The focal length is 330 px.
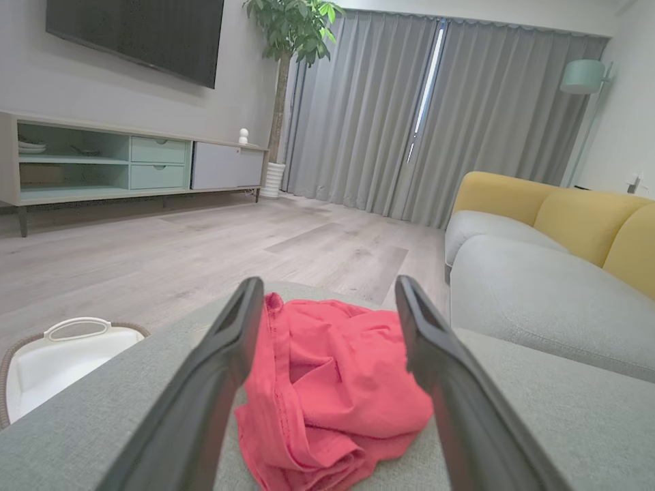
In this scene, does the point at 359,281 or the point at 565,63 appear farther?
the point at 565,63

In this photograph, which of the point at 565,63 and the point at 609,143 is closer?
the point at 609,143

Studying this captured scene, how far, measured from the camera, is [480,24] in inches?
127.02

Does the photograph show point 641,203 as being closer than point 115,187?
Yes

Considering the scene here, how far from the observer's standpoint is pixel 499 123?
3.33m

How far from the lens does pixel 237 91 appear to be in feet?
9.76

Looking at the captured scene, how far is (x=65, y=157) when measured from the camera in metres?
1.53

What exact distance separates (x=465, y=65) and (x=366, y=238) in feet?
7.12

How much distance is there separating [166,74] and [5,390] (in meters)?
2.31

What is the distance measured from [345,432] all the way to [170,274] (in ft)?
4.21

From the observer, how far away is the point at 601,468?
0.831 feet

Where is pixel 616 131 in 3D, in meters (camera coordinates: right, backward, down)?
(2.082, -2.366, -0.827)

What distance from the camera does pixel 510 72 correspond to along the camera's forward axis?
3.22 m

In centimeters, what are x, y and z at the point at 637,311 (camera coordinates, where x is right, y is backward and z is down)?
(74.2, -76.7, 15.7)

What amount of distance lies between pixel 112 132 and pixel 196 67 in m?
0.98

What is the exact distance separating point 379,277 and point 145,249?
3.759 ft

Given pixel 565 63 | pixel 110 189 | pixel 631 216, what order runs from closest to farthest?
1. pixel 631 216
2. pixel 110 189
3. pixel 565 63

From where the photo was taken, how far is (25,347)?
58.5 cm

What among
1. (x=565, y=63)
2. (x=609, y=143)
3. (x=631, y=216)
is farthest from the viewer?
(x=565, y=63)

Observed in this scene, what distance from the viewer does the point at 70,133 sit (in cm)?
172.1

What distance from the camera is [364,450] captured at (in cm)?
22.3

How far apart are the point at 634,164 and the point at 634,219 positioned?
0.98 meters

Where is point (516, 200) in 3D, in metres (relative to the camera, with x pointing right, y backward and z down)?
(1.477, -2.614, -0.349)
